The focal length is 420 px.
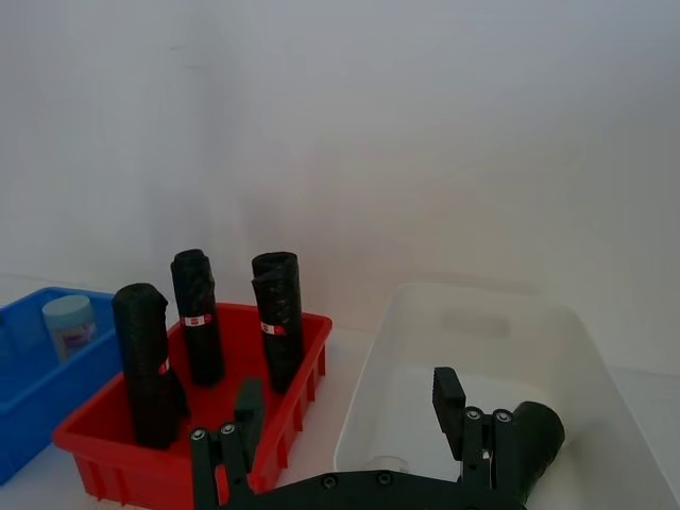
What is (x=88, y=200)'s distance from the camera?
645 mm

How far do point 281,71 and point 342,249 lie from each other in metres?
0.234

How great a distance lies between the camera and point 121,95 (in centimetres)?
56.5

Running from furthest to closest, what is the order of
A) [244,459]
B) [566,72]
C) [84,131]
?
[84,131]
[566,72]
[244,459]

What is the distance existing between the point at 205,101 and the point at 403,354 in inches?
15.98

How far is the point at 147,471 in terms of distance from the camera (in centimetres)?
30.4

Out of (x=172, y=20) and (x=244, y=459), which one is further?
(x=172, y=20)

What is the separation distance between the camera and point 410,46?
45.2cm

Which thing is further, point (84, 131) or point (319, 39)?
point (84, 131)

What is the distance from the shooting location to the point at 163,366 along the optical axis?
37.1 centimetres

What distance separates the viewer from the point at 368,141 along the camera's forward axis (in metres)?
0.502

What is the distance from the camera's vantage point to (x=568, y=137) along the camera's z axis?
442 millimetres

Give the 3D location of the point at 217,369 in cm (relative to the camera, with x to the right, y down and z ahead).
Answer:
(-14.1, 13.3, 48.7)

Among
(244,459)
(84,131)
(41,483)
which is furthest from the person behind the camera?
(84,131)

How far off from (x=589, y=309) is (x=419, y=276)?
207mm

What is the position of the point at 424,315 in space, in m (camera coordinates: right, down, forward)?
(0.101, 0.070, 0.491)

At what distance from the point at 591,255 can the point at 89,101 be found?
683 millimetres

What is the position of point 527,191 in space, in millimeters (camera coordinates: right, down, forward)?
(215, -72, 473)

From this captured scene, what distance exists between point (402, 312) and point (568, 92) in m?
0.291

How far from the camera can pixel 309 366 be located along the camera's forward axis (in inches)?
16.56

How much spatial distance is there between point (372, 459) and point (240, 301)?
1.100ft

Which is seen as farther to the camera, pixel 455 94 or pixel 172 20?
pixel 172 20

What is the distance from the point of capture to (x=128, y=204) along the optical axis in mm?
629
